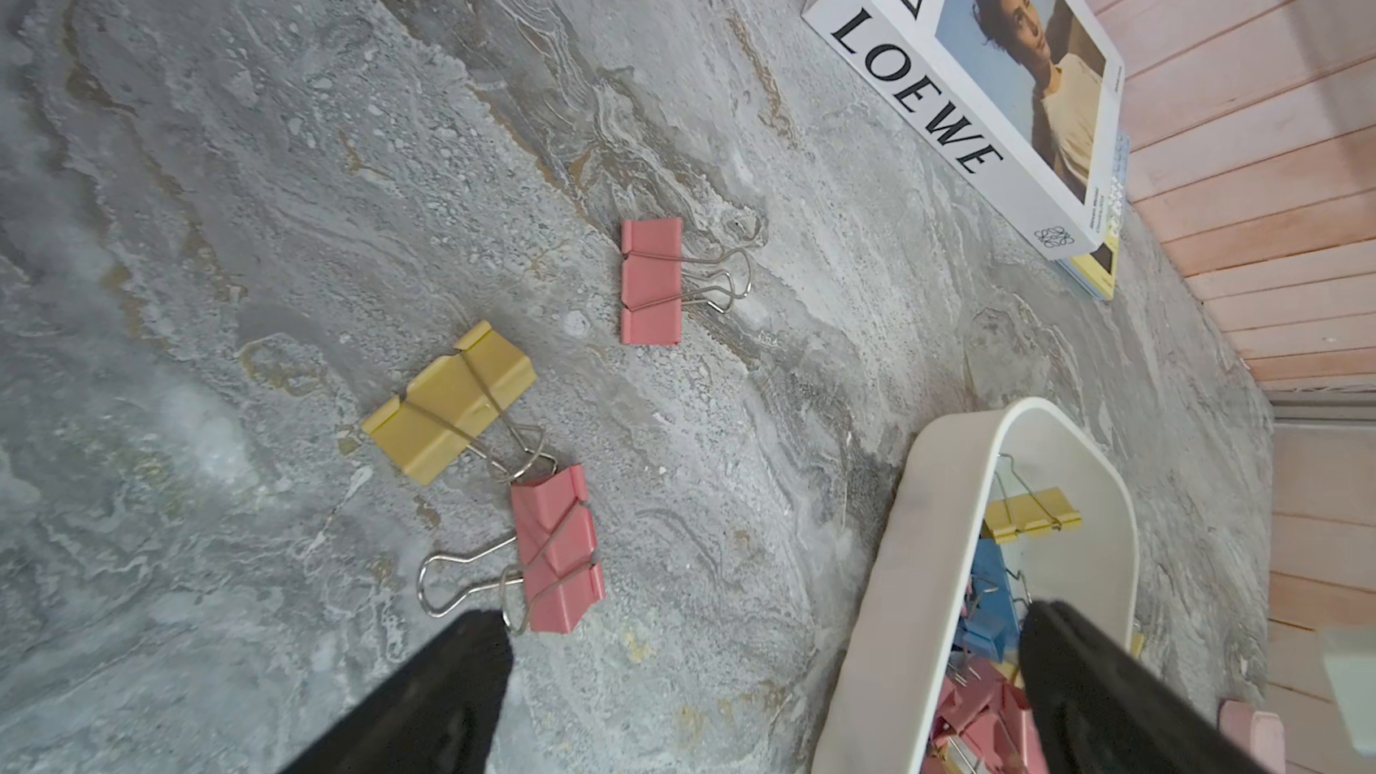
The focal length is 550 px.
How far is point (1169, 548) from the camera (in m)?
0.50
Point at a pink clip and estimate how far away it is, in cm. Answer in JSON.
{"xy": [558, 541], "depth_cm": 19.5}
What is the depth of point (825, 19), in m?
0.31
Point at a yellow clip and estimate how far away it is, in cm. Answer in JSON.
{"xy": [444, 399], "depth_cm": 18.3}
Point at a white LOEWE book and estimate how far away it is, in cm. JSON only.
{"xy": [948, 6], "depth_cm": 32.5}
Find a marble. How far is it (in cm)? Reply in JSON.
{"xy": [352, 91], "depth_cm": 19.0}
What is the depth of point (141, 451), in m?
0.15
